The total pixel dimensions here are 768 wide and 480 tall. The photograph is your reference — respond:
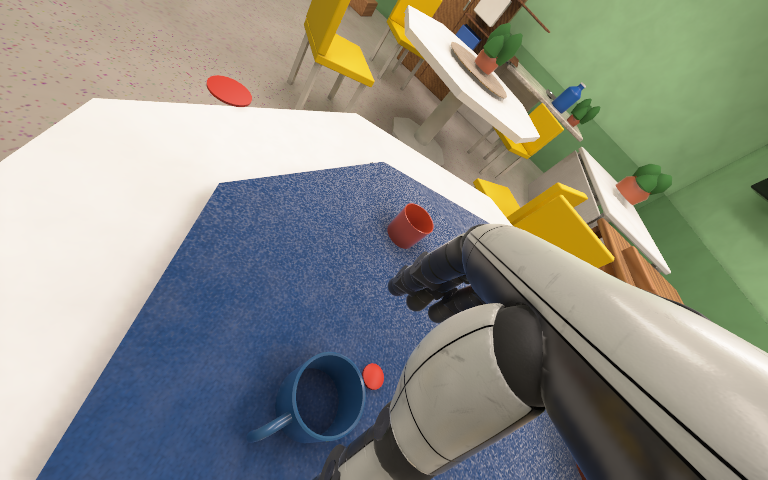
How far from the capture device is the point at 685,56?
11.782 feet

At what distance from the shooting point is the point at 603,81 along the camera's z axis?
3995 mm

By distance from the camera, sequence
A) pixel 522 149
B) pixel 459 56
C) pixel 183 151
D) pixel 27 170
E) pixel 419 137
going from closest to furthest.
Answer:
pixel 27 170 < pixel 183 151 < pixel 459 56 < pixel 419 137 < pixel 522 149

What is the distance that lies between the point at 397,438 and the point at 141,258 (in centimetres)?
42.1

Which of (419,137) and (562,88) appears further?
(562,88)

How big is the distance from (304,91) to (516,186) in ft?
9.533

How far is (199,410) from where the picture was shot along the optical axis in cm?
30.9

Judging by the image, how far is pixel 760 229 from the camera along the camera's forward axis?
317.4cm

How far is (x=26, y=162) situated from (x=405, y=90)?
3.432 m

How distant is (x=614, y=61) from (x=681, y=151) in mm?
1617

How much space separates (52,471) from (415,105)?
3.507 metres

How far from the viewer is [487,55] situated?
6.987ft

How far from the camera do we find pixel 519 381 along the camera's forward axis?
0.088 meters

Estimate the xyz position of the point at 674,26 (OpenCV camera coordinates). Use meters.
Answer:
(3.448, -2.534, 3.485)

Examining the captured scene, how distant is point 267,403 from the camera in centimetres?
34.6

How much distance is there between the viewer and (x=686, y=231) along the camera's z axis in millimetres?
3783

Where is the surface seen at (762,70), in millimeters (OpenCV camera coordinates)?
(4427, -1983, 3435)

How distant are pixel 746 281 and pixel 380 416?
463.5cm

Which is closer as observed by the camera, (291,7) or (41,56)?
(41,56)

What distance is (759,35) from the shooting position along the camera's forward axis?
3.298 metres

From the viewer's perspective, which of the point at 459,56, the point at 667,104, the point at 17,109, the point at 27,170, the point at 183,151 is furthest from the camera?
the point at 667,104

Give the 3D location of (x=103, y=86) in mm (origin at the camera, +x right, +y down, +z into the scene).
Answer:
(-1231, -674, 1289)

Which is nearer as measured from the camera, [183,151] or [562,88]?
[183,151]
